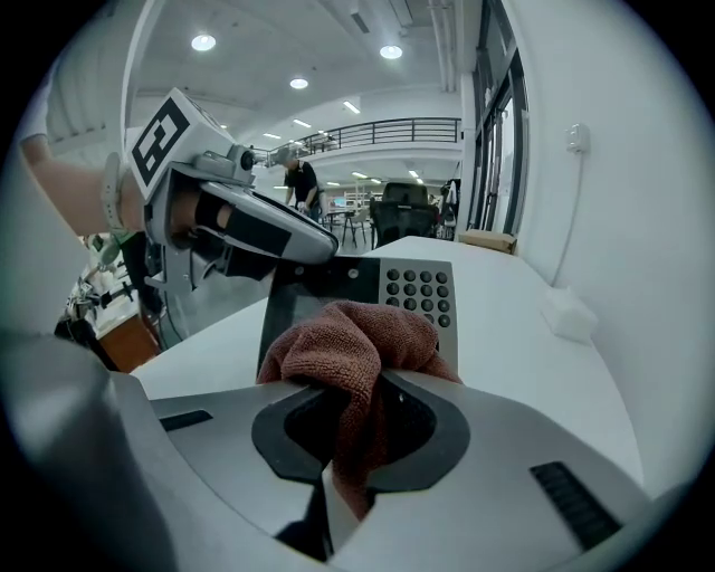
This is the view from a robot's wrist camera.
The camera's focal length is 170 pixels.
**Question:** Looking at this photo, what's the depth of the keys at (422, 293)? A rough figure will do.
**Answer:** around 13 cm

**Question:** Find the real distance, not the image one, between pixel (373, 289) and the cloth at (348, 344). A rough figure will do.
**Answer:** around 5 cm

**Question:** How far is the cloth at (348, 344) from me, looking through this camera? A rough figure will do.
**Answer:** around 9 cm

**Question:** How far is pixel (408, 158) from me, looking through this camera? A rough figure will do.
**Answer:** around 409 cm

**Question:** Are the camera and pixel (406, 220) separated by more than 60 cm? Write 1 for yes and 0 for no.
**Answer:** 1

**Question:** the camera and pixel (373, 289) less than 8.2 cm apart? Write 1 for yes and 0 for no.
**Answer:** 0

